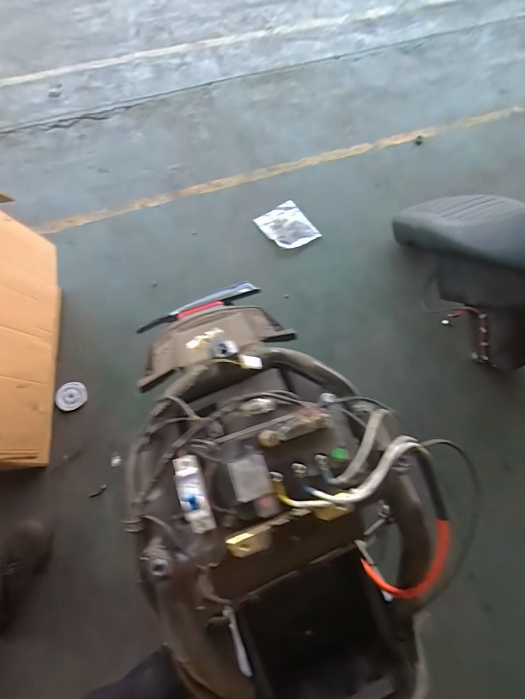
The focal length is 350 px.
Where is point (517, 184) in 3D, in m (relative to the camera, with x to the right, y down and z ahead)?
(1.011, -0.655, 1.377)

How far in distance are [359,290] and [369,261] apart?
0.12m

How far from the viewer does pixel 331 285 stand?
125.5 centimetres

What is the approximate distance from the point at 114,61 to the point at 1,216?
1.07m

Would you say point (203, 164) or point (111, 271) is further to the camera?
point (203, 164)

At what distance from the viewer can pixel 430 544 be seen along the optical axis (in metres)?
0.44

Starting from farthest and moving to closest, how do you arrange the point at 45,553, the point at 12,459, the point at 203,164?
the point at 203,164 → the point at 45,553 → the point at 12,459

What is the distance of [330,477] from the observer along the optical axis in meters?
0.39

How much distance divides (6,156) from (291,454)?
5.042ft

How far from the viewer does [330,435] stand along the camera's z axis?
0.40 m

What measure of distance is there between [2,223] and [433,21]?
2097mm

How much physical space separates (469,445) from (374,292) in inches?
23.71

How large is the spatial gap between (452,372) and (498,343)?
0.17 metres

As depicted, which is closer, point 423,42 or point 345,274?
point 345,274

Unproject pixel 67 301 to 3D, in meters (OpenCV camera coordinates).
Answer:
(-0.651, -0.160, 1.161)

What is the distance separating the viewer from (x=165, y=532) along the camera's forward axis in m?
0.40

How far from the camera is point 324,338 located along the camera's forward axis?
1.25 metres

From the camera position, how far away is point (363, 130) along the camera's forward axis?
153.3cm

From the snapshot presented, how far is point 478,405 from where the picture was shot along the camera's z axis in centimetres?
115.1

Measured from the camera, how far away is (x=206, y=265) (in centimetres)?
123.6

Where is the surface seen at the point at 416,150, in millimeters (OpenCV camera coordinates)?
(636, -823, 1434)

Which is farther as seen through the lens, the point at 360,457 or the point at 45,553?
the point at 45,553

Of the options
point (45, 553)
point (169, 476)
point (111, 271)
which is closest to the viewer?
point (169, 476)
